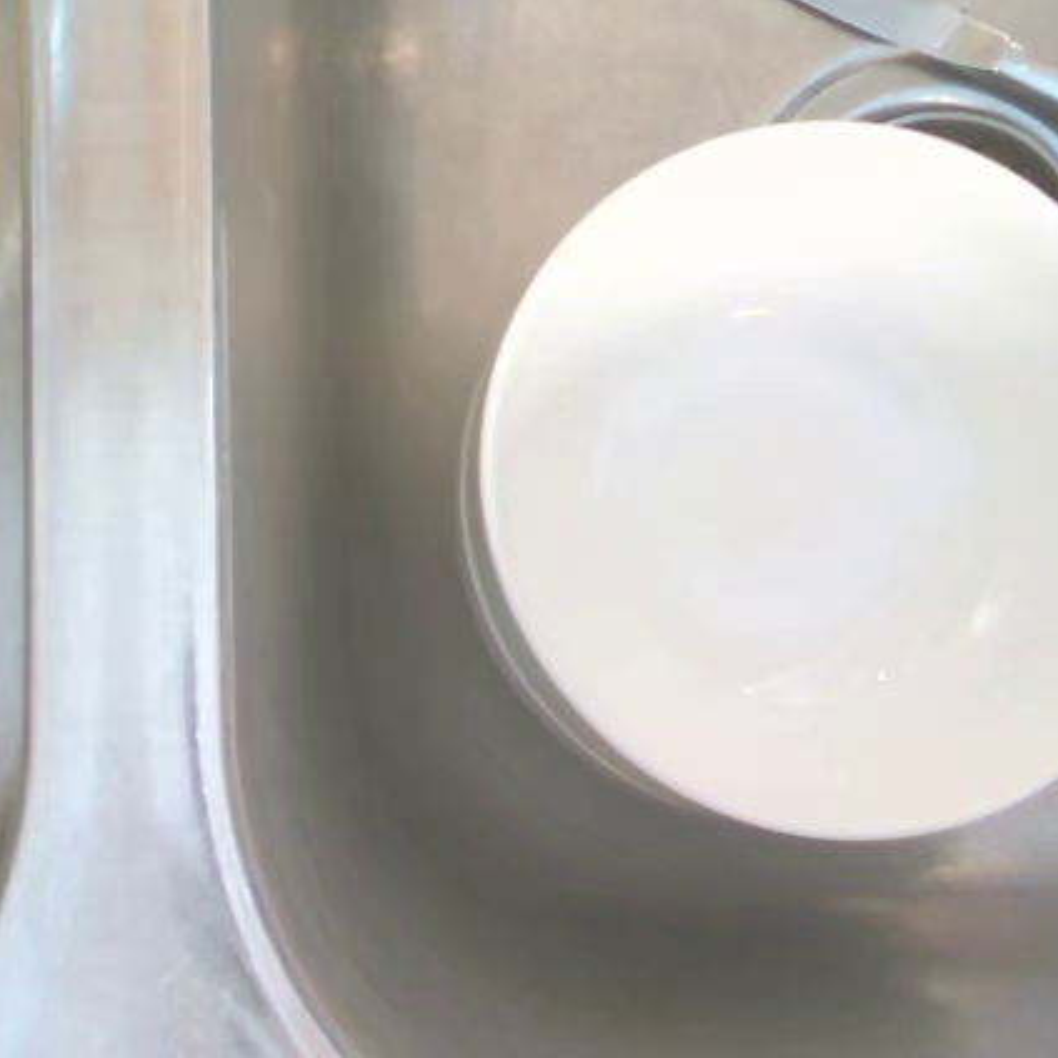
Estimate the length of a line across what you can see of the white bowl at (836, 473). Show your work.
True size ≈ 15.6 cm
Edges: (663, 783), (1017, 176)
Apparent size = √((1017 − 663)² + (783 − 176)²) = 703 px
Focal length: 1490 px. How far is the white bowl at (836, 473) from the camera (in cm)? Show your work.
Distance from the camera = focal length × true size / apparent size = 1490 × 15.6 / 703 = 33.1 cm
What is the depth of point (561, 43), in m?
0.446
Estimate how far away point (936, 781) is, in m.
0.333
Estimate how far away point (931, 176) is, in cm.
33.7
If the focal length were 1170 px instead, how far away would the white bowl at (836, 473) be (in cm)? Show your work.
Distance from the camera = focal length × true size / apparent size = 1170 × 15.6 / 703 = 26.0 cm
